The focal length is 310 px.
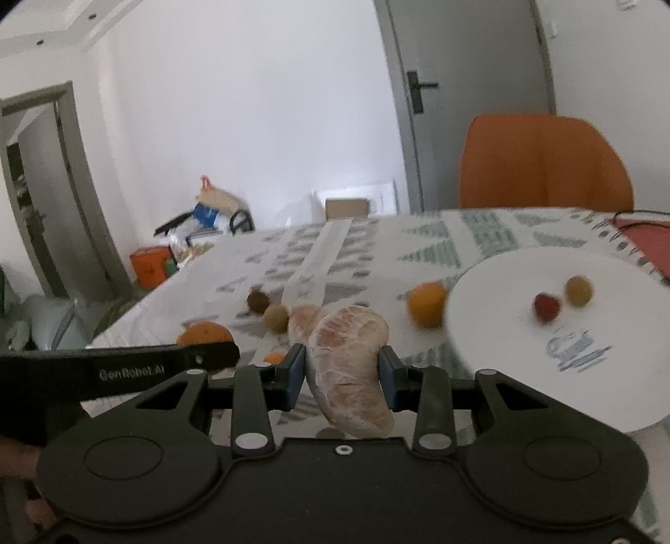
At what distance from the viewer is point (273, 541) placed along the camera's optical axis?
0.106ft

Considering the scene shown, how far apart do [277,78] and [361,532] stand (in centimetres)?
192.8

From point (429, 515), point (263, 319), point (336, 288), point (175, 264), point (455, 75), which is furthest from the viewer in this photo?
point (175, 264)

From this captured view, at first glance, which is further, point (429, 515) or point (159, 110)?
point (159, 110)

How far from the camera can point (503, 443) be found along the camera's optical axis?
0.051 meters

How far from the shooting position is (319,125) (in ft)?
5.286

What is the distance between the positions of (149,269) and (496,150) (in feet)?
8.422

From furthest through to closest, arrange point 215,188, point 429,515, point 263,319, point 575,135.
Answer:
1. point 215,188
2. point 575,135
3. point 263,319
4. point 429,515

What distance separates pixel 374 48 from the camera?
1.327m

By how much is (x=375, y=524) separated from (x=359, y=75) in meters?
1.782

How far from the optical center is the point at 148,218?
2189 millimetres

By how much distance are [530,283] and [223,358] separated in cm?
25.3

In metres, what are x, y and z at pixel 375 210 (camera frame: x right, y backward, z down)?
(0.174, -1.759, -0.380)

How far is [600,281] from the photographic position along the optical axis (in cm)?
21.5

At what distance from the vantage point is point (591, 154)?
558 mm

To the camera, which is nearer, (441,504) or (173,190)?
(441,504)

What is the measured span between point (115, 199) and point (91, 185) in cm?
27.7

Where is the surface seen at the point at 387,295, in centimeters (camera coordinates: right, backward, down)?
(4.2, -31.1, 1.8)

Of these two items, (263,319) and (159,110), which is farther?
(159,110)

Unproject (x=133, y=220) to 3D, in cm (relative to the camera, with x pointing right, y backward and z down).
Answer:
(-183.8, -224.2, -49.5)

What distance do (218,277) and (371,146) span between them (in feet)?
4.647

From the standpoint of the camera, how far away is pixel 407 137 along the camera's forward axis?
1.530m

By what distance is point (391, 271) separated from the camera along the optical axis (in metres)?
0.349
